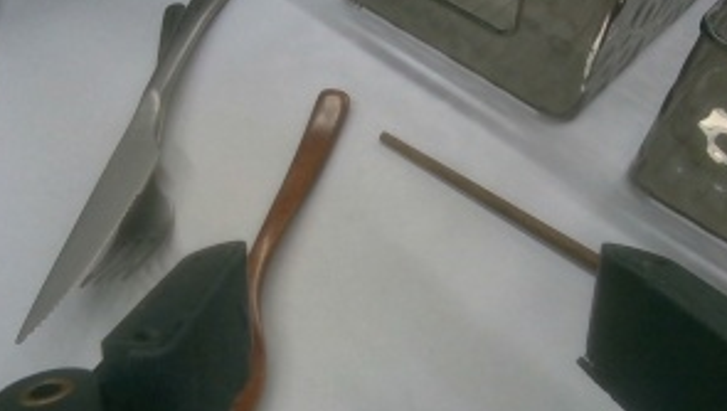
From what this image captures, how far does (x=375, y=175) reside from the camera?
0.783 ft

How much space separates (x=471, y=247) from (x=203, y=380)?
156 millimetres

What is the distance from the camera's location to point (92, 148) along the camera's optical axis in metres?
0.261

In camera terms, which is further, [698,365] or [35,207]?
[35,207]

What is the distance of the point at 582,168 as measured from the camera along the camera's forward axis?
23.2 centimetres

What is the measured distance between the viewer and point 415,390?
7.32 inches

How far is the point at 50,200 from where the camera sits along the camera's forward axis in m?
0.246

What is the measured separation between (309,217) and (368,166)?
36 mm

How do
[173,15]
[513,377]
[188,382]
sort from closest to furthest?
[188,382]
[513,377]
[173,15]

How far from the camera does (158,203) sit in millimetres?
236

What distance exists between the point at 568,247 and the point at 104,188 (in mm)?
190

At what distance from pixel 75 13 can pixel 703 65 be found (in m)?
0.321

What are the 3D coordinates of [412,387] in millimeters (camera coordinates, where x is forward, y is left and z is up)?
(186, -17, -65)

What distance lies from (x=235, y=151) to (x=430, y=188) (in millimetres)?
92

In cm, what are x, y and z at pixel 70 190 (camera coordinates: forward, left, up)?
(24.8, 13.5, 0.7)

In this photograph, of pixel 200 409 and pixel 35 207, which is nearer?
pixel 200 409

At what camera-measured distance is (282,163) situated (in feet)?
0.811

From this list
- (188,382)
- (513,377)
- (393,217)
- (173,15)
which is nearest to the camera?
(188,382)

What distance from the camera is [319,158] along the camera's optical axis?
238 millimetres

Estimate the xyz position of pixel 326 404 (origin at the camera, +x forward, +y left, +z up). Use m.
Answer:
(0.186, 0.013, -0.071)

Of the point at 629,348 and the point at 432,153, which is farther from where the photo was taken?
the point at 432,153

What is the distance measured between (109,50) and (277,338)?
7.82 inches

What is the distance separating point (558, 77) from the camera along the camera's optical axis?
22.8 cm
